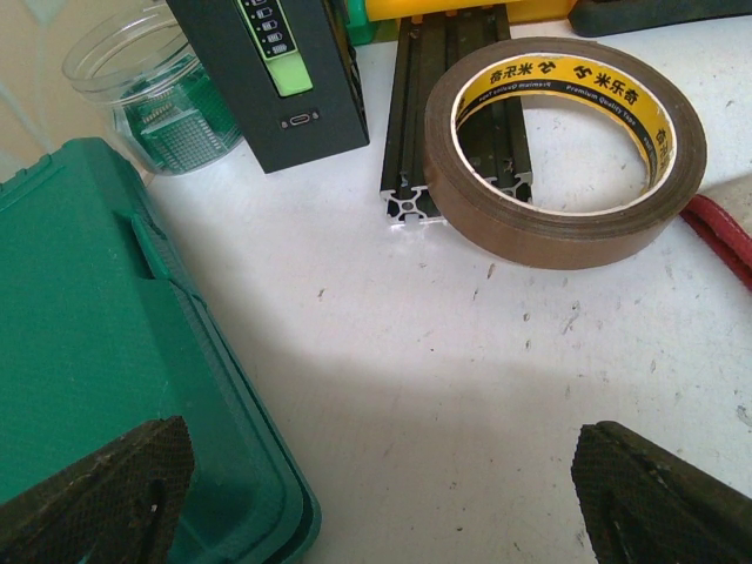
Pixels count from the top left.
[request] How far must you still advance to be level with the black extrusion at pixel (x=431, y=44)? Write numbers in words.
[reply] Twenty-one centimetres
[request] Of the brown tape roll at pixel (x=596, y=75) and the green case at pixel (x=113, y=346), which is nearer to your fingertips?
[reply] The green case
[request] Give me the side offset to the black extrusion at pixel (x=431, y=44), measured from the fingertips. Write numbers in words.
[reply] Right: two centimetres
